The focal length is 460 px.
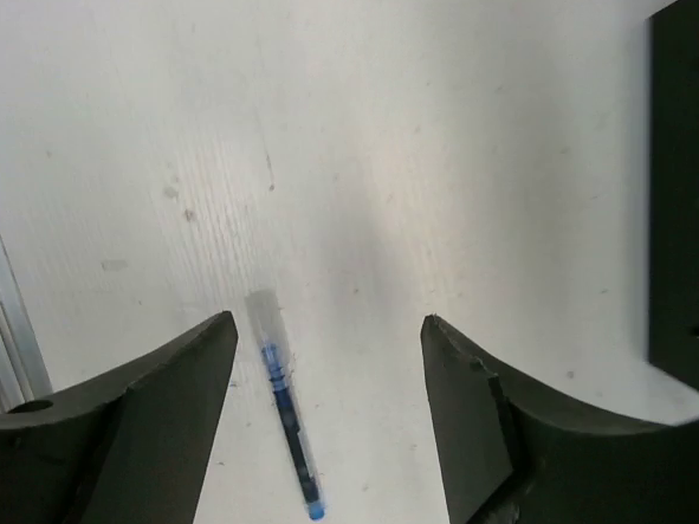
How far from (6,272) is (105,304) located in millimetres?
59

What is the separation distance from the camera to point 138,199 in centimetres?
25.2

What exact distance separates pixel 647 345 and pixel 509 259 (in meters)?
0.10

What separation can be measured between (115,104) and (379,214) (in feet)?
0.50

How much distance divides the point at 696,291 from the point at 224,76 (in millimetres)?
259

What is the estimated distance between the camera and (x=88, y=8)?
0.24m

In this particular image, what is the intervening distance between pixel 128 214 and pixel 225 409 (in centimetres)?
12.4

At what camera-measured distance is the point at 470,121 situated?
0.812ft

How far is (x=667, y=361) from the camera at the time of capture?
0.25m

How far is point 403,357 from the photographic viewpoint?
26.6 centimetres

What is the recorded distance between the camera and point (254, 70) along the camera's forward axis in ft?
0.80

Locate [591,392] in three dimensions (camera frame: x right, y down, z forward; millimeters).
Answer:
(143, 77, 270)

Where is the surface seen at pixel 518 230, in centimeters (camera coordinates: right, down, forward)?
(9.3, -1.8, 25.6)

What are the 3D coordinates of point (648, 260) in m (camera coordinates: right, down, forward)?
(0.167, -0.001, 0.257)

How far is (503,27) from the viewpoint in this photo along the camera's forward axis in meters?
0.24

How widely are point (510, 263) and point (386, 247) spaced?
0.230 feet

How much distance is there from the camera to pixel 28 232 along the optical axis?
0.25 meters

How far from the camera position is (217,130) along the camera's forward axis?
0.25 m
